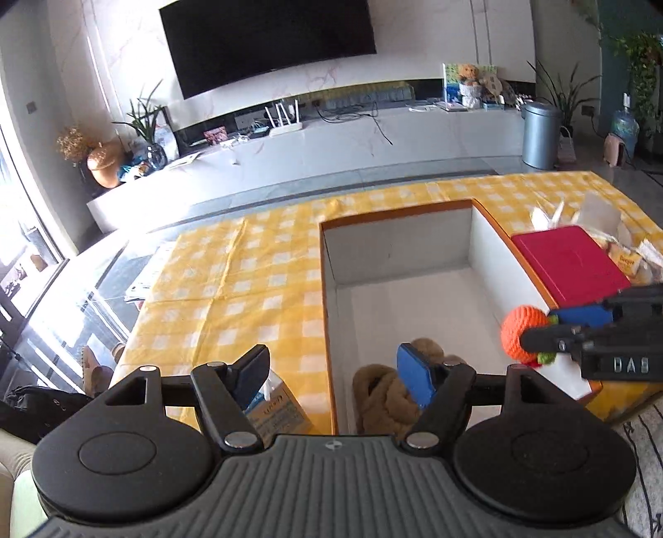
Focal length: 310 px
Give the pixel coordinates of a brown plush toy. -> (x=383, y=397)
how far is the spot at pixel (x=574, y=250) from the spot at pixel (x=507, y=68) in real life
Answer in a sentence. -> Measured point to point, the spot at pixel (x=507, y=68) and the spot at pixel (x=574, y=250) are 1986 mm apart.
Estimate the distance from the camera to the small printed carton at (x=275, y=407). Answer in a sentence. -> The small printed carton at (x=275, y=407) sits 233 mm from the camera.
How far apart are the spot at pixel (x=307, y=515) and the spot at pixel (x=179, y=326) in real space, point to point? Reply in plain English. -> Straight-line distance, the spot at pixel (x=307, y=515) to the spot at pixel (x=179, y=326): 464 mm.
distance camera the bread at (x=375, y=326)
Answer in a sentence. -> I'd need a view that shows the bread, and this one doesn't.
